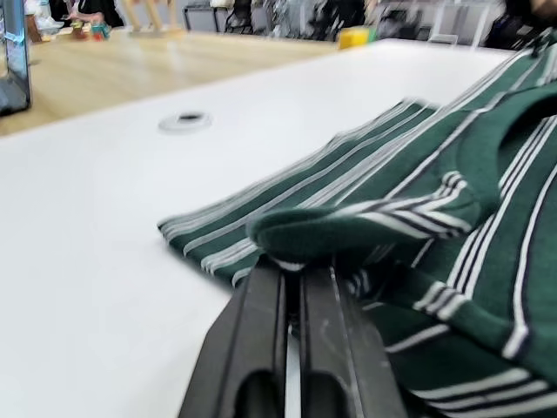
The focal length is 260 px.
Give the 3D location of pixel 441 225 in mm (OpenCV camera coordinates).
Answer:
(41, 0, 69)

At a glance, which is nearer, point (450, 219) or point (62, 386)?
point (450, 219)

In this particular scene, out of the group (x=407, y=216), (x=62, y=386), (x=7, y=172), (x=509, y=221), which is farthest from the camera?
(x=7, y=172)

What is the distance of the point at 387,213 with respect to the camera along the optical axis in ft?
0.223

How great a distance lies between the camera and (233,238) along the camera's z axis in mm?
156

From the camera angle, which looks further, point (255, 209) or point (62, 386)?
point (255, 209)

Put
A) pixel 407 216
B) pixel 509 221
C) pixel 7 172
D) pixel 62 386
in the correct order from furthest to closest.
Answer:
pixel 7 172, pixel 509 221, pixel 62 386, pixel 407 216

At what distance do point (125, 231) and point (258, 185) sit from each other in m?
0.092

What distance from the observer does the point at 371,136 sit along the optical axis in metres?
0.244

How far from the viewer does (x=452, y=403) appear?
66 millimetres

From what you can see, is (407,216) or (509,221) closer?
(407,216)

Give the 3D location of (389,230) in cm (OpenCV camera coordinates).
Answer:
(2.7, 0.1, 6.7)

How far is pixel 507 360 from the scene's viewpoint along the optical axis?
0.292 feet

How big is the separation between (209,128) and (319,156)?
0.431 ft

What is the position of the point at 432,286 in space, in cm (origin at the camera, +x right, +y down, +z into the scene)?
(4.4, 1.7, 7.8)

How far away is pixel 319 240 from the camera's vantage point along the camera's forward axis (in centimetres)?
6.9

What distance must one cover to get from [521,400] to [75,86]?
620mm

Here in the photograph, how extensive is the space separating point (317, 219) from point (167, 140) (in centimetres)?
24.2

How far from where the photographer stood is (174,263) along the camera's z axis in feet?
0.486

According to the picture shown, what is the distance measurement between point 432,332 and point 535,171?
17.5 centimetres

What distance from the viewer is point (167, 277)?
142 mm

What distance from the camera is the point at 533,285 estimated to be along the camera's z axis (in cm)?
11.6

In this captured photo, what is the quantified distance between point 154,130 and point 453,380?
0.311 m
